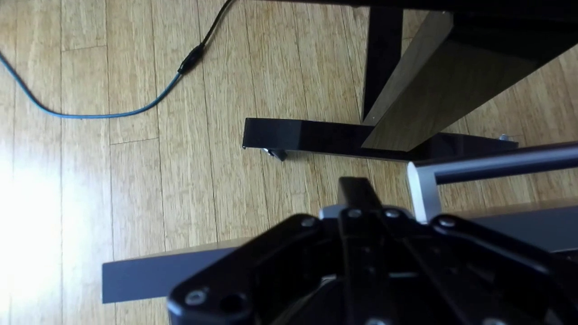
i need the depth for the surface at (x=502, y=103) It's roughly 0.869 meters from the lens.
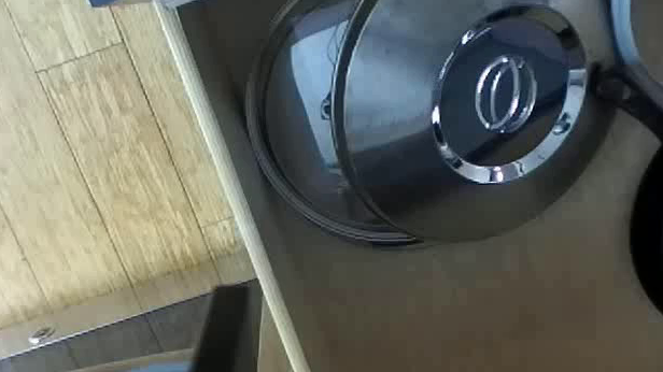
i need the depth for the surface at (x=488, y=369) It's roughly 0.744 meters from the lens.
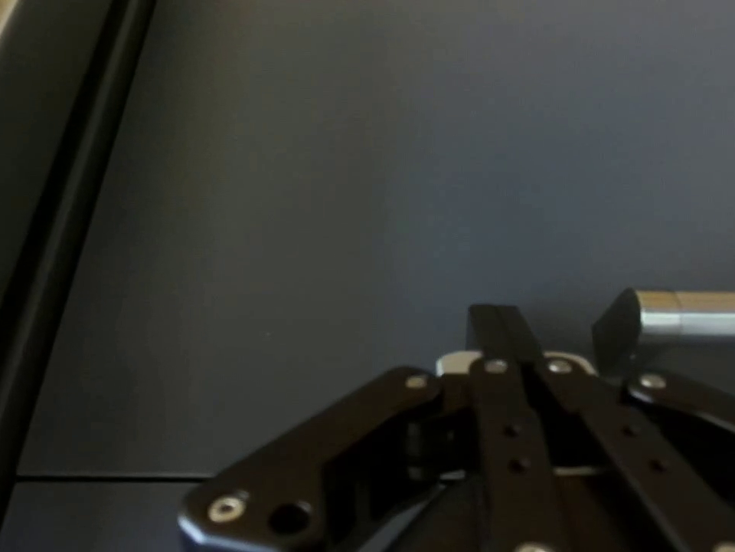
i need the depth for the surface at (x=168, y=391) It's roughly 0.165 meters from the lens.
